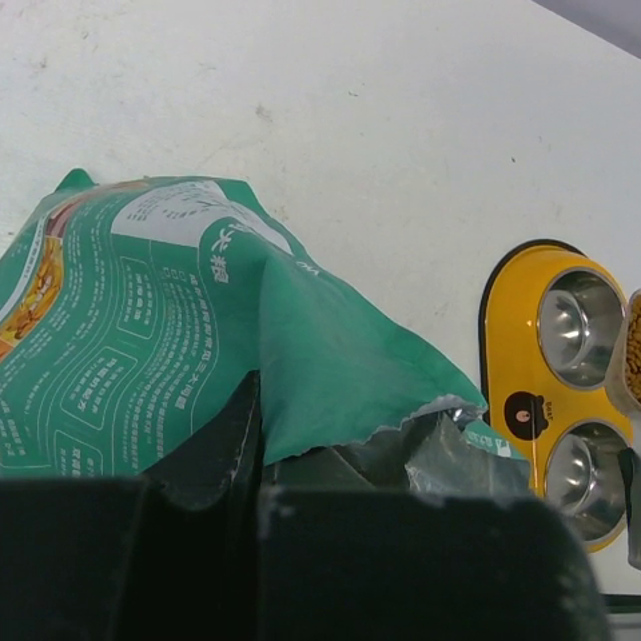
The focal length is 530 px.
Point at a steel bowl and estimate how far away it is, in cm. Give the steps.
Location: (580, 317)
Edge pixels: (560, 378), (594, 271)
Size in pixels = √((594 - 560)² + (378 - 271)²) = 112 px
Physical size ≈ 12.8 cm
Depth = focal length · physical size / size in pixels = 530 · 12.8 / 112 = 60.6 cm
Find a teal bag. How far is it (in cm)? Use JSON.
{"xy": [138, 294], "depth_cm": 18.5}
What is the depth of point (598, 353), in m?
0.613
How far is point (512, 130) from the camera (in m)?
0.614
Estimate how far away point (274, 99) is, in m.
0.509
